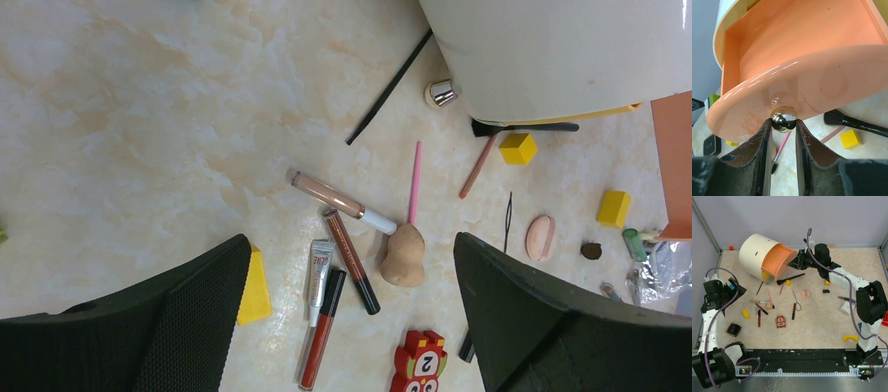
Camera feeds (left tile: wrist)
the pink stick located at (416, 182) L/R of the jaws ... right
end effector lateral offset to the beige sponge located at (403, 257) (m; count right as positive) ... 0.045
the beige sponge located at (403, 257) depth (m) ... 0.305
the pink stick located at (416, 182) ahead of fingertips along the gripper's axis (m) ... 0.147
